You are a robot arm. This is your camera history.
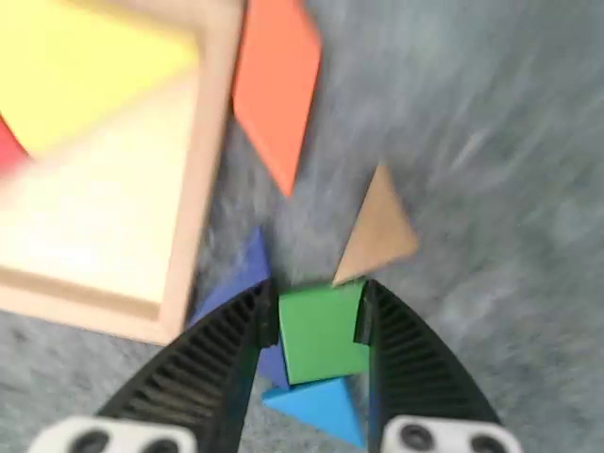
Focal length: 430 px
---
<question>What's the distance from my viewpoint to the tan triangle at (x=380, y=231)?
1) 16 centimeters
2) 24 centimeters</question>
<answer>1</answer>
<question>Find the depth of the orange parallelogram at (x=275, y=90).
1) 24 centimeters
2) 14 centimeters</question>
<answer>2</answer>
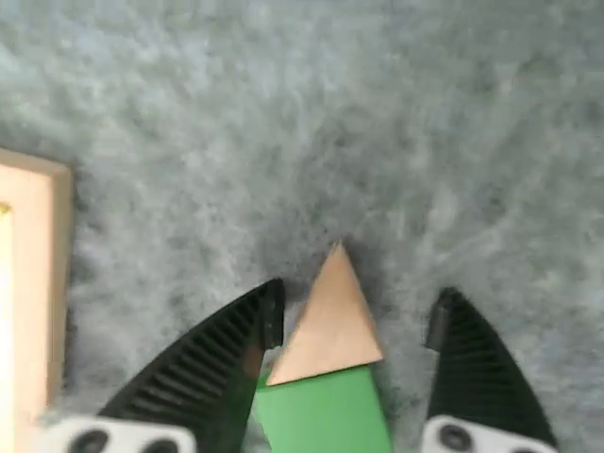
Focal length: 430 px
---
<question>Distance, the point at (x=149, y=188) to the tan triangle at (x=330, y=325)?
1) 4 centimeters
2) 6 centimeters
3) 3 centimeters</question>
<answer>2</answer>
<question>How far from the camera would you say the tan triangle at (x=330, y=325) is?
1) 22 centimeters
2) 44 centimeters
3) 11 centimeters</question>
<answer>3</answer>
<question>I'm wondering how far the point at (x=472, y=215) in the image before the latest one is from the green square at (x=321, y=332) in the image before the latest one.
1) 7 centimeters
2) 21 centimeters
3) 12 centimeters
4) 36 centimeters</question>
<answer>1</answer>
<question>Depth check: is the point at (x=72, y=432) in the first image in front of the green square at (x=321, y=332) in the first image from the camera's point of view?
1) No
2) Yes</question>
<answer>2</answer>
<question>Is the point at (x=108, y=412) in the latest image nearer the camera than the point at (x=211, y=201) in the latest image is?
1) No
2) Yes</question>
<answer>2</answer>
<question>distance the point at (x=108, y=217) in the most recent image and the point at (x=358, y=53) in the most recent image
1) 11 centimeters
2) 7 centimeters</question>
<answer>2</answer>
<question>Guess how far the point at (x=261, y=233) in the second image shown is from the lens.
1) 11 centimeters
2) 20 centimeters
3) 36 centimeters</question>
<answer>1</answer>
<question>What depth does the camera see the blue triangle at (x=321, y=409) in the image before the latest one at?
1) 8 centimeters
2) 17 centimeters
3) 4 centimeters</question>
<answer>2</answer>
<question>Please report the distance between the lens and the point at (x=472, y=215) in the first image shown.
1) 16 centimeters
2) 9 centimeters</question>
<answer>1</answer>
